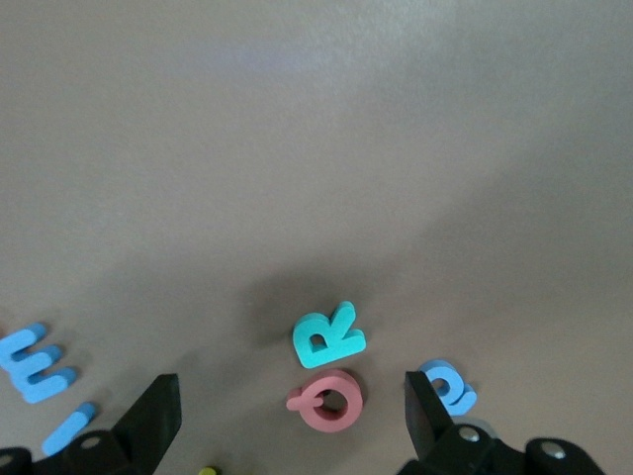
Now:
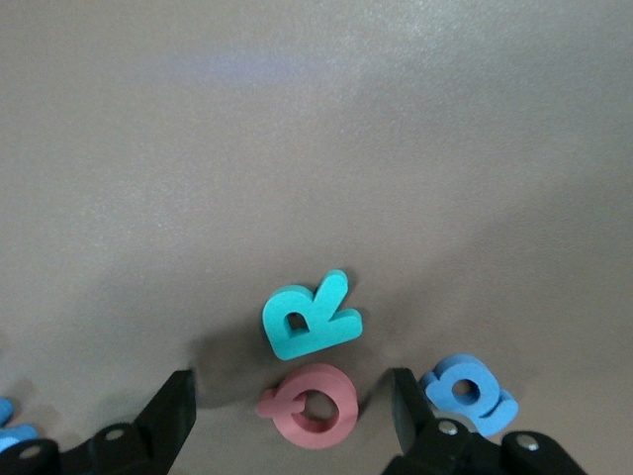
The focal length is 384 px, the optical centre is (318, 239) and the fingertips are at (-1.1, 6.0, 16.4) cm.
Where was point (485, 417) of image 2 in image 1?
[453, 404]
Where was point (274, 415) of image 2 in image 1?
[300, 408]
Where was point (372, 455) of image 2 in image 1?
[372, 435]
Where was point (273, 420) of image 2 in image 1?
[299, 412]
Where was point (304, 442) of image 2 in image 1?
[322, 427]
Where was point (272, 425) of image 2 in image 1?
[299, 415]
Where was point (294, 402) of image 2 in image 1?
[315, 398]
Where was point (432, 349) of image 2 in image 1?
[416, 356]
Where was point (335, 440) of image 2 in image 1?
[346, 425]
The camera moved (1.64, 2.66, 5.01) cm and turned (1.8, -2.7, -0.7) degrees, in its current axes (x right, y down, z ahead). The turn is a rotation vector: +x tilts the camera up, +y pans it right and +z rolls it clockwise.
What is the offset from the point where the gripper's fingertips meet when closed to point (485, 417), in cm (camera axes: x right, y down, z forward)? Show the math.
Same point in image 1: (453, 404)
Lens distortion: small
With the camera's turn undone = (453, 404) rotated by (-1.8, 2.7, 0.7) degrees = (474, 423)
Disparity in x = 474 - 485 = -11 px
Pixels from centre = 474 - 318 = 156 px
Depth = (focal length · move right - pixels from centre · move ahead) / disparity = (384 · 1.64 - 156 · 5.01) / (-11) = (629.76 - 781.56) / (-11) = -151.8 / (-11) = 13.8 cm
Right of the camera = (x - centre x) · depth / focal length = (485 - 318) · 13.8 / 384 = 6.0 cm
Down from the camera = (y - centre y) · depth / focal length = (417 - 239) · 13.8 / 384 = 6.4 cm
Offset = (right, down, depth) - fingertips = (6.0, 6.4, 13.8) - (-1.1, 6.0, 16.4) = (7.1, 0.4, -2.6) cm
Would the fingertips close on that exact spot? no
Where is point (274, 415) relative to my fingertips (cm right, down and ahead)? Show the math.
Same point in image 1: (300, 408)
Lens distortion: small
With the camera's turn undone = (300, 408) rotated by (-1.8, 2.7, 0.7) degrees = (316, 422)
Disparity in x = 316 - 274 = 42 px
Pixels from centre = 316 - 318 = -2 px
Depth = (focal length · move right - pixels from centre · move ahead) / disparity = (384 · 1.64 - (-2) · 5.01) / 42 = (629.76 - (-10.02)) / 42 = 639.78 / 42 = 15.2 cm
Right of the camera = (x - centre x) · depth / focal length = (274 - 318) · 15.2 / 384 = -1.7 cm
Down from the camera = (y - centre y) · depth / focal length = (415 - 239) · 15.2 / 384 = 7.0 cm
Offset = (right, down, depth) - fingertips = (-1.7, 7.0, 15.2) - (-1.1, 6.0, 16.4) = (-0.6, 1.0, -1.2) cm
Would the fingertips close on that exact spot? yes
